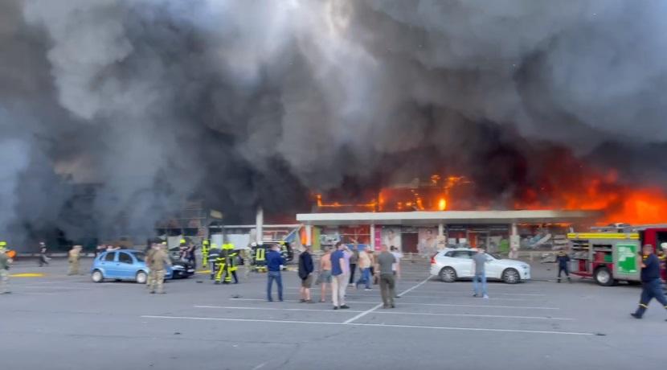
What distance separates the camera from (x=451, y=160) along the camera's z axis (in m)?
37.0

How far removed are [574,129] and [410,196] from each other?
1592cm

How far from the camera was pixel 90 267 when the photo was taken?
31672 mm

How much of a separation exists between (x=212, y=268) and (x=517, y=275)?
34.6 feet

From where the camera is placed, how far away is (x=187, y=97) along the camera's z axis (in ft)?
107

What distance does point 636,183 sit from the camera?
1146 inches

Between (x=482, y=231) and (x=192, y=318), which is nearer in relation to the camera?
(x=192, y=318)

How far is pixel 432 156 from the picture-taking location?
37.5m

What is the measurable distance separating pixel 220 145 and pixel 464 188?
48.5ft

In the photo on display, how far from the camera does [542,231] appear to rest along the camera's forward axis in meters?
35.3

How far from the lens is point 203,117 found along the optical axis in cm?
3481

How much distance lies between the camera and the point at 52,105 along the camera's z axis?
3412cm

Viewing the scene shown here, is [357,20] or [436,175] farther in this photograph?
[436,175]

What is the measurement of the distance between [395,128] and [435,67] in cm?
663

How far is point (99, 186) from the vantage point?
40.6 m

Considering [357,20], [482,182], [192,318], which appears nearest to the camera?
[192,318]

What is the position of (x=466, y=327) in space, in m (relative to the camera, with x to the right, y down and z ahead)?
(2.27, 2.43, 10.97)

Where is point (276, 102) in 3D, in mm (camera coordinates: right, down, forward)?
(-2913, -4175, 32594)

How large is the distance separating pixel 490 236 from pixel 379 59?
13885 mm

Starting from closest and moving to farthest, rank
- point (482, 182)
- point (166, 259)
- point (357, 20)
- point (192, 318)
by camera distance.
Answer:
point (192, 318) → point (166, 259) → point (357, 20) → point (482, 182)

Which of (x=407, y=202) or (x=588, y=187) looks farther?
(x=407, y=202)

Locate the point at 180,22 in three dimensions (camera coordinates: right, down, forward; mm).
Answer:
(-6529, -6940, 27422)

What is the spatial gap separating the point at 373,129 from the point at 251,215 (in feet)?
44.6
